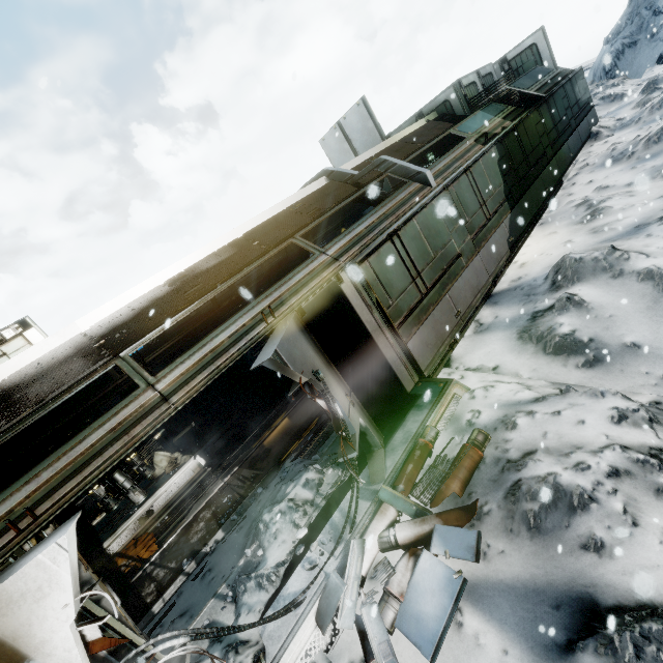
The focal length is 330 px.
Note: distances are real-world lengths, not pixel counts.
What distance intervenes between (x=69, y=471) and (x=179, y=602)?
396cm

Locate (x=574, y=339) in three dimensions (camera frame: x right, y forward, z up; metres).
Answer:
(4.07, 5.56, -0.13)

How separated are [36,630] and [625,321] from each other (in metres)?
8.07

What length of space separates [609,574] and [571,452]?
111 centimetres

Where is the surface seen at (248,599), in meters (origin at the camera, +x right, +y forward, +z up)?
(-1.12, 4.46, -3.60)

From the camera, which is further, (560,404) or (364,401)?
(364,401)

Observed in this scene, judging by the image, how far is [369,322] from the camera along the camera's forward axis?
6.01 metres

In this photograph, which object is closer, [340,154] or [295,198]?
[295,198]

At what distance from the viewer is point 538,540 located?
3432 mm

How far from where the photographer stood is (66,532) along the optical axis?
8.95 ft

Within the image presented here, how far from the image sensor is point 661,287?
533 cm

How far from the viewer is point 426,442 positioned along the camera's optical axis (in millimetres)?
5105

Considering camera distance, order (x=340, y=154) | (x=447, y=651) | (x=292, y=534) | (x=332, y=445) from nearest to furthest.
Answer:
(x=447, y=651), (x=292, y=534), (x=332, y=445), (x=340, y=154)

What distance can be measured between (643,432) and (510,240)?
6804 mm

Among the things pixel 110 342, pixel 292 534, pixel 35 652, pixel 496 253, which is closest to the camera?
pixel 35 652

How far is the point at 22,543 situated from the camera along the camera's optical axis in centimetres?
316

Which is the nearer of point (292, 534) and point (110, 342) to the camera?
point (292, 534)

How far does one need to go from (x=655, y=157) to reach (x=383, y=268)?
34.0 ft

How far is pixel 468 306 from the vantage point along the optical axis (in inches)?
303

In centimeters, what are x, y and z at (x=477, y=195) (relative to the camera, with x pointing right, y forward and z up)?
(370, 842, 346)

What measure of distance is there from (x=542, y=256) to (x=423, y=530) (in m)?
7.57

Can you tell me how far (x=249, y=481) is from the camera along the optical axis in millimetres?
7949

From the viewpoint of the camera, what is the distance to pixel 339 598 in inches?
150
